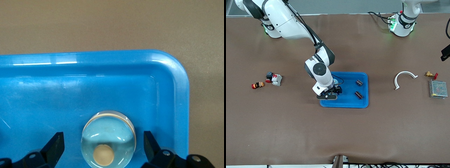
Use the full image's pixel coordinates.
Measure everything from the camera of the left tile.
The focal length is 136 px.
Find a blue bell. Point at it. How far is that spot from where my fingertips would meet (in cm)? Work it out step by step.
Where the fingertips would meet: at (103, 133), depth ≈ 16.4 cm
Blue bell: at (107, 139), depth ≈ 13.1 cm
Ahead = object depth - fingertip depth = 13.1 - 16.4 = -3.3 cm
Right of the fingertips ≈ 0.6 cm
Down from the fingertips ≈ -0.7 cm
Straight-line distance = √(ahead² + right² + down²) = √((-3.3)² + 0.6² + (-0.7)²) = 3.4 cm
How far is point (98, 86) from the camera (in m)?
0.166
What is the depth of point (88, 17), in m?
0.166
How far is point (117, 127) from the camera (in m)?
0.136
